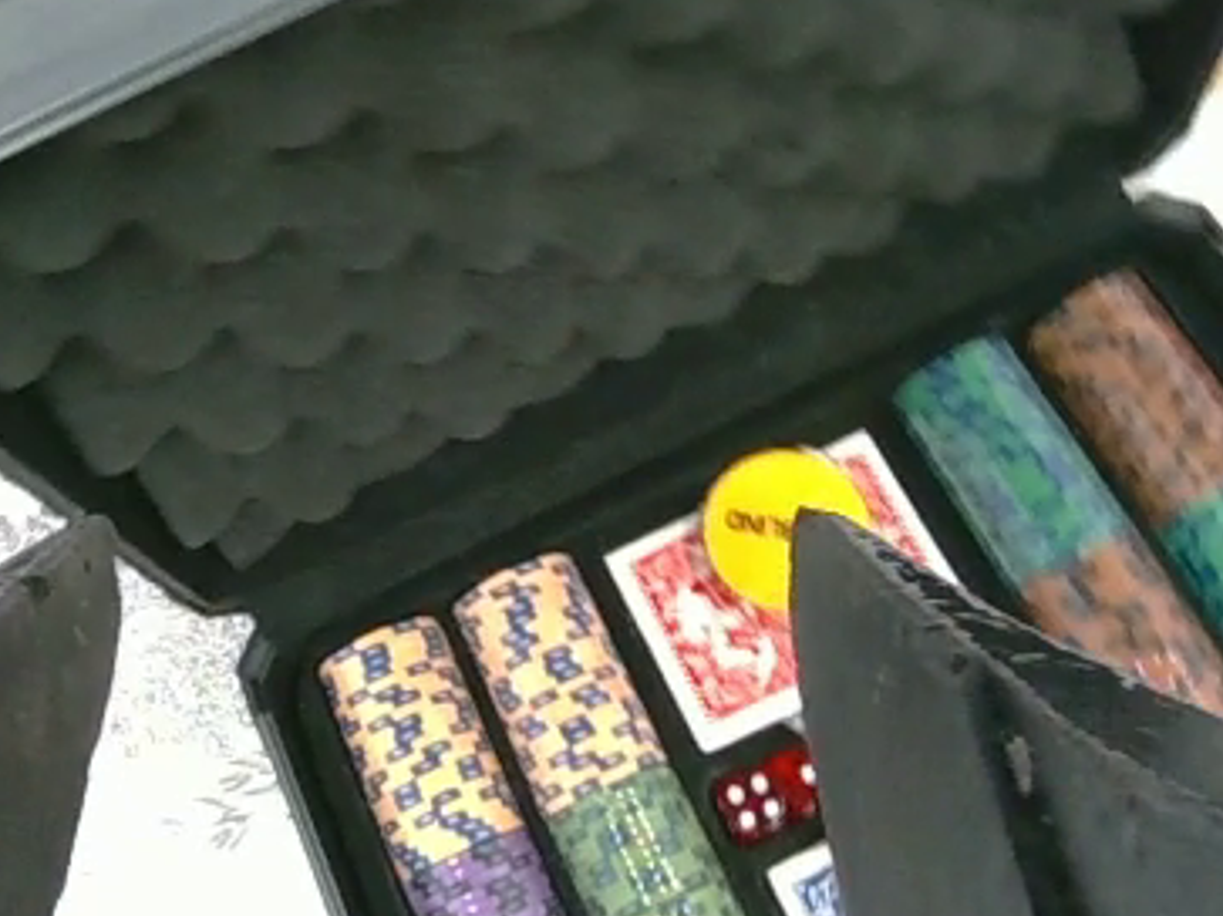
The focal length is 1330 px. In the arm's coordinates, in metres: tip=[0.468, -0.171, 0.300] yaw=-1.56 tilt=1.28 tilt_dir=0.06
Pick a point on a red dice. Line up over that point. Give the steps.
Red dice: pixel (759, 799)
Going straight down, the gripper lands at: (611, 796)
Offset right in the picture ≈ 0.041 m
Offset up in the picture ≈ 0.001 m
Picture right, in the arm's axes = (cos(yaw), sin(yaw)) = (cos(-1.56), sin(-1.56)) = (0.011, -1.000)
Picture up, in the arm's axes = (-sin(yaw), cos(yaw)) = (1.000, 0.011)
Move = offset right × picture right + offset up × picture up = 0.041 × (0.011, -1.000) + 0.001 × (1.000, 0.011) = (0.001, -0.041) m
New position = tip + move = (0.468, -0.171) + (0.001, -0.041) = (0.469, -0.212) m
Length of the move = √(0.001² + (-0.041)²) = 0.041 m
Already lined up (within 0.02 m)? 0.041 ≥ 0.02, so no
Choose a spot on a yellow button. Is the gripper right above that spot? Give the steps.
Yellow button: pixel (753, 506)
Going straight down, the gripper lands at: (611, 796)
Offset right in the picture ≈ 0.046 m
Offset up in the picture ≈ 0.083 m
Picture right, in the arm's axes = (cos(yaw), sin(yaw)) = (cos(-1.56), sin(-1.56)) = (0.011, -1.000)
Picture up, in the arm's axes = (-sin(yaw), cos(yaw)) = (1.000, 0.011)
Move = offset right × picture right + offset up × picture up = 0.046 × (0.011, -1.000) + 0.083 × (1.000, 0.011) = (0.084, -0.045) m
New position = tip + move = (0.468, -0.171) + (0.084, -0.045) = (0.552, -0.216) m
Length of the move = √(0.084² + (-0.045)²) = 0.095 m
Lined up (within 0.02 m)? 0.095 ≥ 0.02, so no
